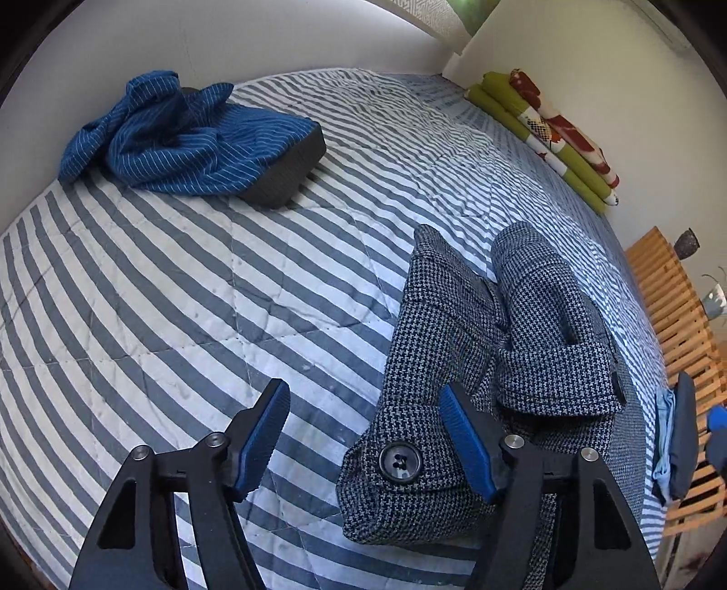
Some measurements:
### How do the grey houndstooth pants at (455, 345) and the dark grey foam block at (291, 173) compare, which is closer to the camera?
The grey houndstooth pants

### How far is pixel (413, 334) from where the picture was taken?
Approximately 0.132 m

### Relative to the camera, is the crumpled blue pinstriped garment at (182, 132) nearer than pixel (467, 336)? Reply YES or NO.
NO

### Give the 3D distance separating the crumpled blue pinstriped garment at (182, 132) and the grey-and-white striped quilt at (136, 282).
Approximately 0.157 m

